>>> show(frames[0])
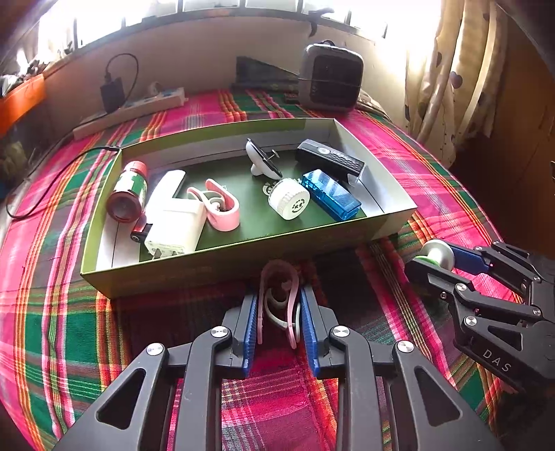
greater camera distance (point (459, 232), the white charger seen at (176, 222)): point (459, 232)
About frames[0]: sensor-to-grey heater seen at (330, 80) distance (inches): 11.4
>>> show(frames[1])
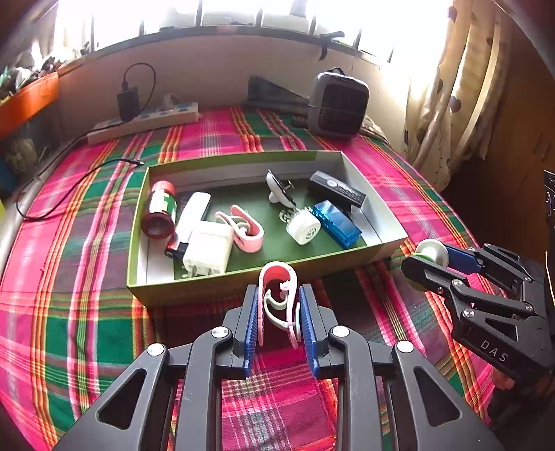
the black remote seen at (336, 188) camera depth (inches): 8.9
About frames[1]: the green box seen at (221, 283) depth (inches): 5.3
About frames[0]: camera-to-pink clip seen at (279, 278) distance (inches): 4.8
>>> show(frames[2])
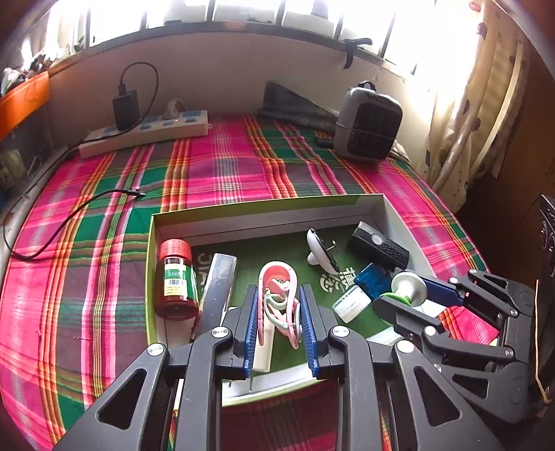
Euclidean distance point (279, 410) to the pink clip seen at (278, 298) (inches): 3.3
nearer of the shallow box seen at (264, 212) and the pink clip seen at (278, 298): pink clip
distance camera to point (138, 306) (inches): 5.5
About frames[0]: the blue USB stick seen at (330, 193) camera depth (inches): 6.6
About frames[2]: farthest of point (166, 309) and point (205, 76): point (205, 76)
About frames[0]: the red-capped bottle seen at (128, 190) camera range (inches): 5.1
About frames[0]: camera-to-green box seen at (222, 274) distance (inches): 4.9
